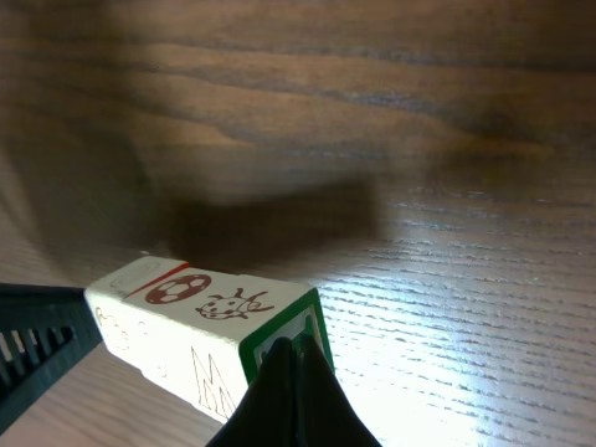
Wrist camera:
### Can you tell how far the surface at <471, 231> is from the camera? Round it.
About 13 cm.

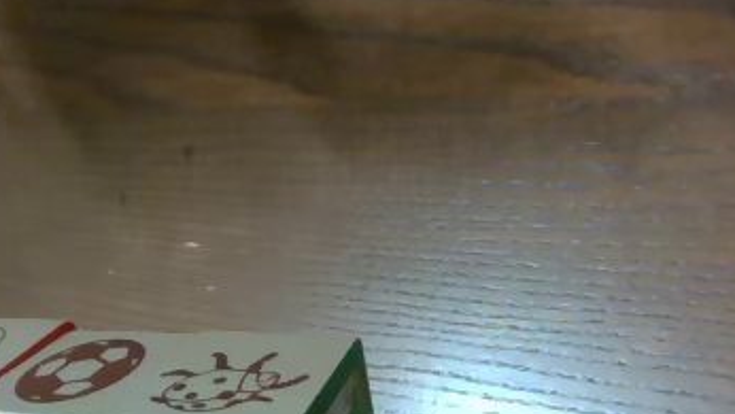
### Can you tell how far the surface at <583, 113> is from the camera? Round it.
About 20 cm.

